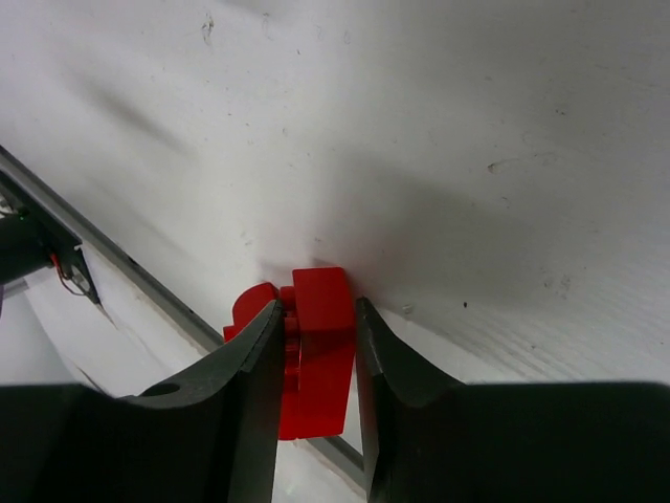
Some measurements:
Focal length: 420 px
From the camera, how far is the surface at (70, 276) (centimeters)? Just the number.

43.9

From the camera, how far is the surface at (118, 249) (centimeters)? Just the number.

32.5

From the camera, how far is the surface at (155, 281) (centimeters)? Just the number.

30.7

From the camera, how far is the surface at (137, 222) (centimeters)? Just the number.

26.5

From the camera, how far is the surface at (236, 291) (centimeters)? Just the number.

22.1

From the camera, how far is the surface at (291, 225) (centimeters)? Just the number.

16.3

